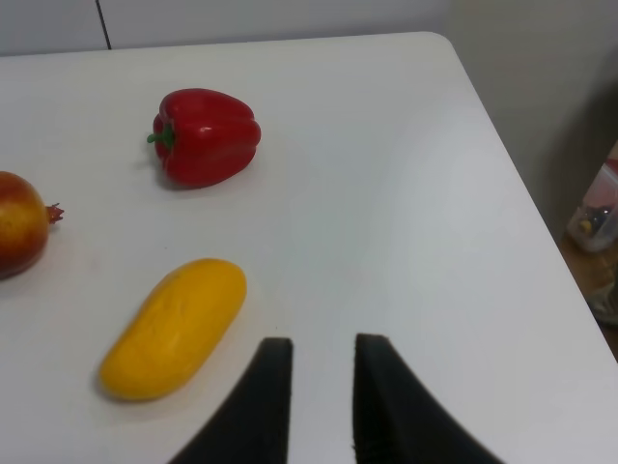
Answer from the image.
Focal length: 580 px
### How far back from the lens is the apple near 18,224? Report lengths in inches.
I'd estimate 16.9 in.

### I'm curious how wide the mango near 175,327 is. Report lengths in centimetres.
Maybe 5.7 cm.

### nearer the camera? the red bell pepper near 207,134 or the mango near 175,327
I'd say the mango.

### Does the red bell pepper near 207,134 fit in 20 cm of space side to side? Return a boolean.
true

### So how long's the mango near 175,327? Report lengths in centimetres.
around 11.5 cm

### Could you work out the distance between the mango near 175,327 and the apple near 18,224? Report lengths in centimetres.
Estimated: 14.8 cm.

